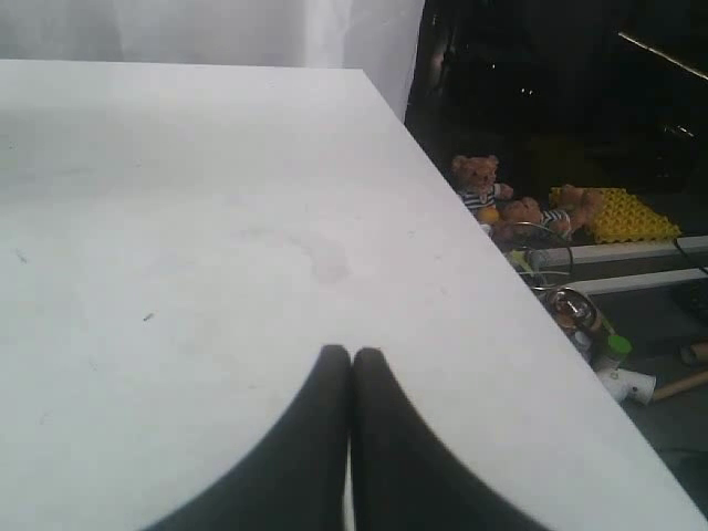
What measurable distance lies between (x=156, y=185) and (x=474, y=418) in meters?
0.310

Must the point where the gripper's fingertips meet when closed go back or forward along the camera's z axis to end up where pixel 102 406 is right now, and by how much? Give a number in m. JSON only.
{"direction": "forward", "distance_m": 0.164}

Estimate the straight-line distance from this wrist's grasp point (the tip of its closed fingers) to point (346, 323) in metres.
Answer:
0.232

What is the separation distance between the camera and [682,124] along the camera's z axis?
8.239ft

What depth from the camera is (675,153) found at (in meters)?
2.448

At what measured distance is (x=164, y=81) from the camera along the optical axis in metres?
0.626

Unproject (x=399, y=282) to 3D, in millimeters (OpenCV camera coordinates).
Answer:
(33, 29, 388)

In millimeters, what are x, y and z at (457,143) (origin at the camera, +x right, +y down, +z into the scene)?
(396, -376, 2070)

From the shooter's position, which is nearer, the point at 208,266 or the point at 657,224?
the point at 208,266

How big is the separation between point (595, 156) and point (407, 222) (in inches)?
80.85

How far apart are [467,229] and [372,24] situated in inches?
18.01

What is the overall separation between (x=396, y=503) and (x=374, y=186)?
17.13 inches

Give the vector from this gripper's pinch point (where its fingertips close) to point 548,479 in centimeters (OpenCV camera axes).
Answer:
(9.9, 8.8, 15.8)

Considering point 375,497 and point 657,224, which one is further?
point 657,224

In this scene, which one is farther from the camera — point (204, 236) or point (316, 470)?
point (204, 236)

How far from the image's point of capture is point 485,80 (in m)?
2.377

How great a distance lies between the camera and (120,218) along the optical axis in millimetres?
411

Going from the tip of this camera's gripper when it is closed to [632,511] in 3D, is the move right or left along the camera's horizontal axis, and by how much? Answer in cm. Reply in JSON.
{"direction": "right", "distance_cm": 13.7}

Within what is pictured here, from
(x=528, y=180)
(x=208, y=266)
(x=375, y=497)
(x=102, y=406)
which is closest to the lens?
(x=375, y=497)

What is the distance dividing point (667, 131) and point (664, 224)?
1121 millimetres

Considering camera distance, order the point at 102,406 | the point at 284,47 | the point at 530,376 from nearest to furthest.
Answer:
the point at 102,406, the point at 530,376, the point at 284,47

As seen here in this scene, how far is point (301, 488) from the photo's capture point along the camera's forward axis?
0.067 meters

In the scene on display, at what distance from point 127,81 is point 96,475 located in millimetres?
479

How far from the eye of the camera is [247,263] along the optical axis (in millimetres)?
386

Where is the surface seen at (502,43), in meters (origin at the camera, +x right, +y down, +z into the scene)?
(0.633, -0.840, 2.321)

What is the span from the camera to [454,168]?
64.02 inches

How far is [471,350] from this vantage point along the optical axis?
1.129ft
